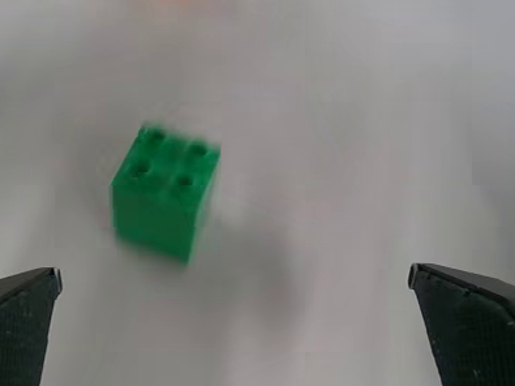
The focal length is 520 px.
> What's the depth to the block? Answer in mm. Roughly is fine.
170 mm
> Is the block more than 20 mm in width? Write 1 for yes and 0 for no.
1
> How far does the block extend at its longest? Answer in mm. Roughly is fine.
44 mm
